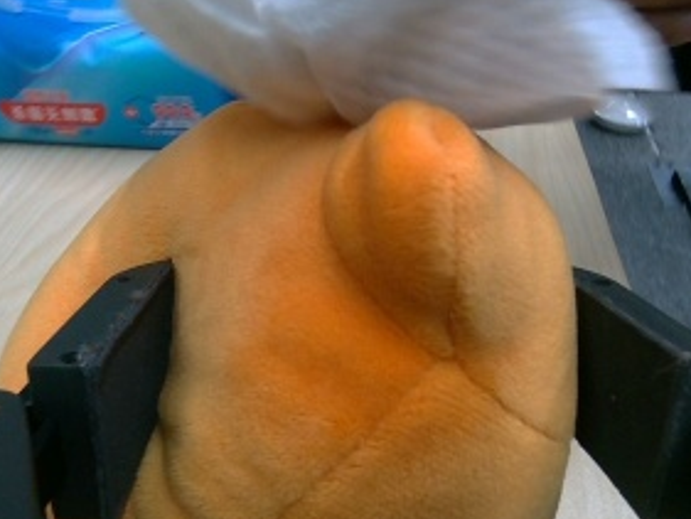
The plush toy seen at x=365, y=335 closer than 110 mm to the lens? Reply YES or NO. YES
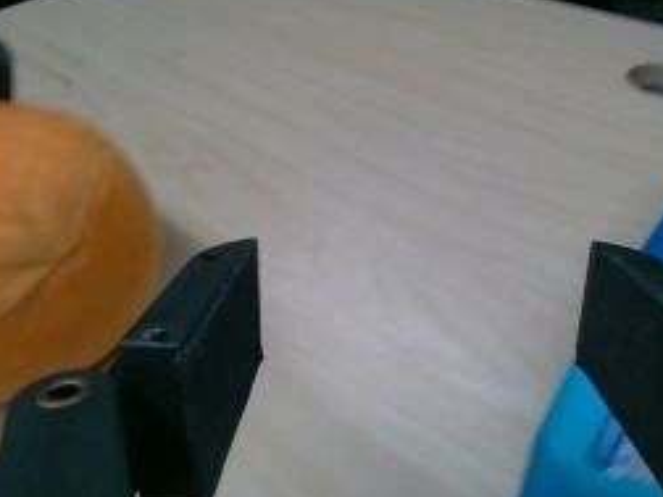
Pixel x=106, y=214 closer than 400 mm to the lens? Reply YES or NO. YES
